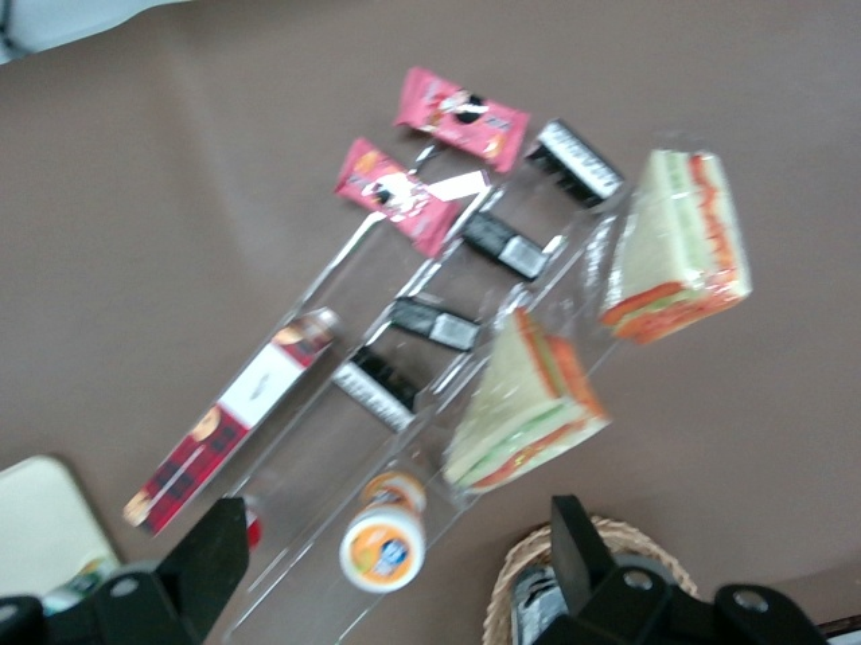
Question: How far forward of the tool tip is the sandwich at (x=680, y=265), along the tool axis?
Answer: 176 millimetres.

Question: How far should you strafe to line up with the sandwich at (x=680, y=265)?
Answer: I'd say 160 millimetres right.

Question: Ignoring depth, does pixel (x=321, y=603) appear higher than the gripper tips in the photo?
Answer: No.

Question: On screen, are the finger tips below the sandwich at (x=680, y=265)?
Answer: Yes.

